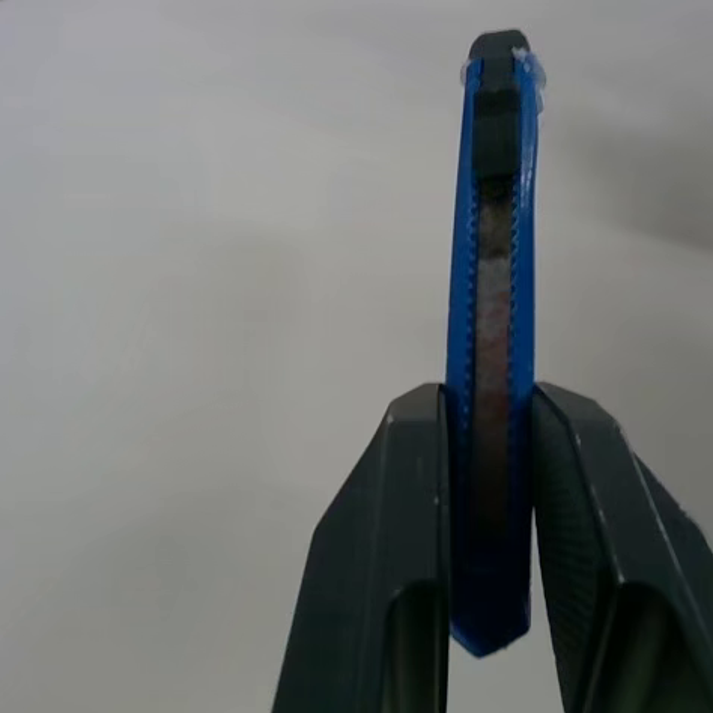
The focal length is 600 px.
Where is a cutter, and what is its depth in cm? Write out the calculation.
Pixel: (492, 300)
Opposite edges: (448, 342), (533, 344)
Span in the image = √((533 − 448)² + (344 − 342)²) = 85 px
True span ≈ 1.4 cm
Distance from the camera = focal length × true span ÷ span in the image = 600 × 1.4 ÷ 85 = 9.9 cm
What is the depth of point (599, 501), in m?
0.065
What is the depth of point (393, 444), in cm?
7.4
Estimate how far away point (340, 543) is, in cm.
6.3
